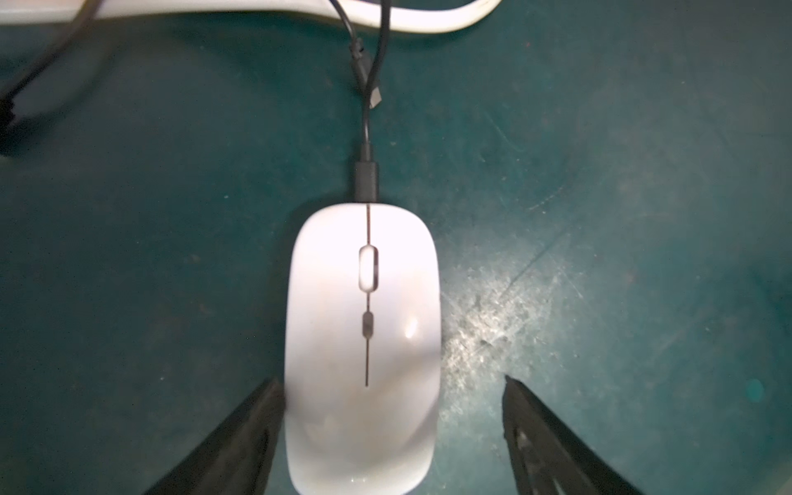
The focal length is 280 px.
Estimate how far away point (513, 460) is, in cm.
8.7
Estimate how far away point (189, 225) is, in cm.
11.0
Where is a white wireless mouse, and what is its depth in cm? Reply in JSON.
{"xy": [364, 281], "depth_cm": 9.7}
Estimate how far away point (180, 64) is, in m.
0.111
